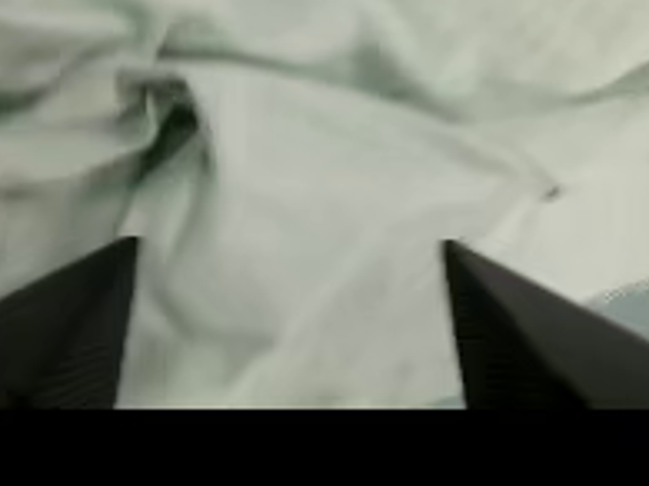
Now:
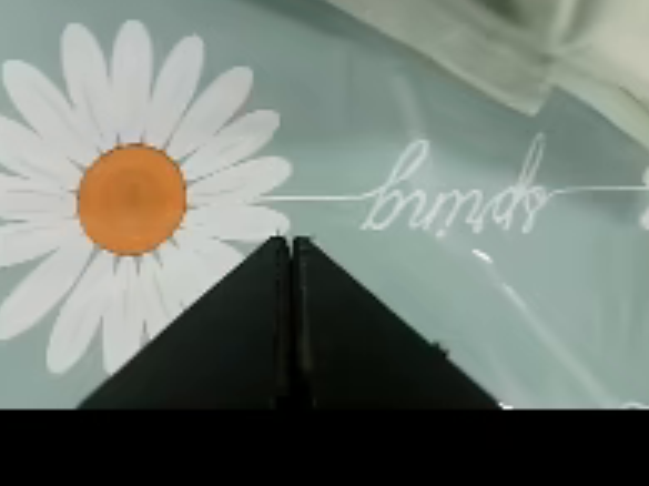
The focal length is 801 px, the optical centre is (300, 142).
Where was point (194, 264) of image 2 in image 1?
out of view
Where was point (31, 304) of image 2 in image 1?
out of view
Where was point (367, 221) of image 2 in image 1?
out of view
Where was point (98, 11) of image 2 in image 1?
out of view
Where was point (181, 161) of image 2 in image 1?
out of view
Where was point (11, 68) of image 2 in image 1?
out of view
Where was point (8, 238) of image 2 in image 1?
out of view
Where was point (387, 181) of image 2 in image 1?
out of view
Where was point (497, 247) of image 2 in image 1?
out of view
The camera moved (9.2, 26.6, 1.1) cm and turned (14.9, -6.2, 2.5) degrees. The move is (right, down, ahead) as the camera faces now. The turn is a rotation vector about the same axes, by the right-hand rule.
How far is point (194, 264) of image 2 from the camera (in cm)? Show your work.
In image 1: out of view, so can't triangulate
Estimated depth ≈ 28.4 cm
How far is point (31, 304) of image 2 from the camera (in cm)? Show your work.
In image 1: out of view, so can't triangulate
Estimated depth ≈ 25.8 cm
